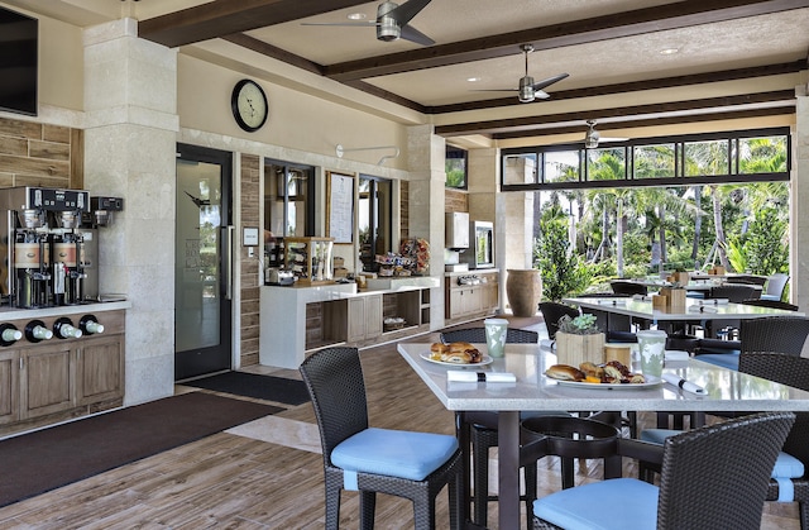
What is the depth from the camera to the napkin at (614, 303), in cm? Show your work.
Opposite edges: (597, 302), (626, 302)
True size across the line of sight ≈ 24.1 cm
Apparent size = 626 - 597 = 29 px
Focal length ≈ 630 px
Depth = focal length · true size / apparent size = 630 · 24.1 / 29 = 523.6 cm
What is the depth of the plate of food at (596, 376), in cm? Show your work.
Opposite edges: (552, 381), (657, 377)
True size across the line of sight ≈ 33.9 cm
Apparent size = √((657 - 552)² + (381 - 377)²) = 105 px
Depth = focal length · true size / apparent size = 630 · 33.9 / 105 = 203.4 cm
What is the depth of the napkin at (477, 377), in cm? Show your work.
Opposite edges: (446, 376), (515, 377)
True size across the line of sight ≈ 22.9 cm
Apparent size = √((515 - 446)² + (377 - 376)²) = 69 px
Depth = focal length · true size / apparent size = 630 · 22.9 / 69 = 209.1 cm
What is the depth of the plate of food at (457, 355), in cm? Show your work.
Opposite edges: (421, 357), (490, 357)
True size across the line of sight ≈ 25.9 cm
Apparent size = 490 - 421 = 69 px
Depth = focal length · true size / apparent size = 630 · 25.9 / 69 = 236.5 cm
